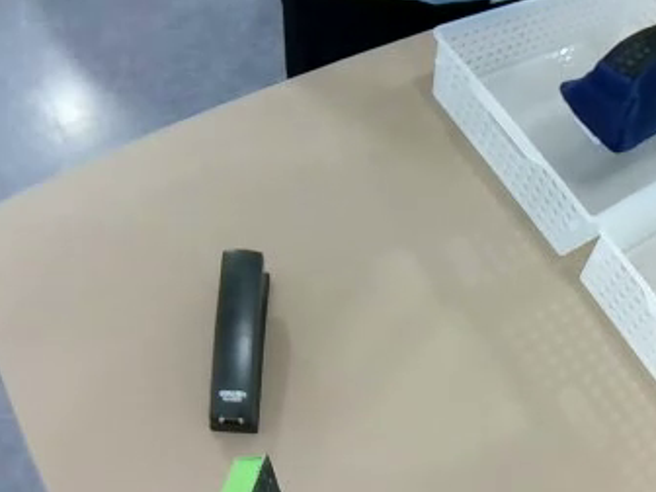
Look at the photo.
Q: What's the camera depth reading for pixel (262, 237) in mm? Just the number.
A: 541
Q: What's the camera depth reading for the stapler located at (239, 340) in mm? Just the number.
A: 449
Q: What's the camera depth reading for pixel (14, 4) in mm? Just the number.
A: 1952
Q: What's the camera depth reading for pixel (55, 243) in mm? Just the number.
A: 528
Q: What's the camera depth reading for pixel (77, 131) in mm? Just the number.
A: 1719
